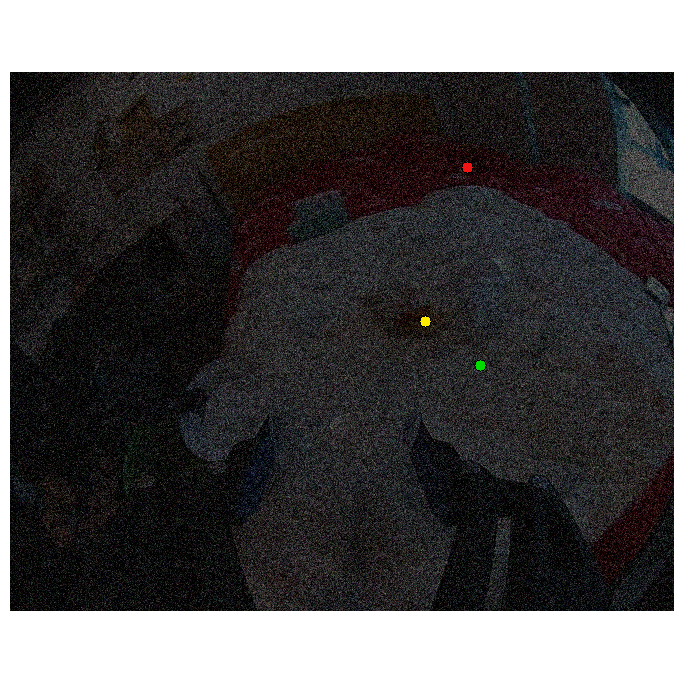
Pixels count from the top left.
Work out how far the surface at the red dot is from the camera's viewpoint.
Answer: approx. 91.6cm
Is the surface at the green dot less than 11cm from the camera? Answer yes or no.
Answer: no
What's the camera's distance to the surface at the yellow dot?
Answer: approx. 27.2cm
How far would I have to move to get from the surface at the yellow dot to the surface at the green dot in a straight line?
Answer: approx. 8.2cm
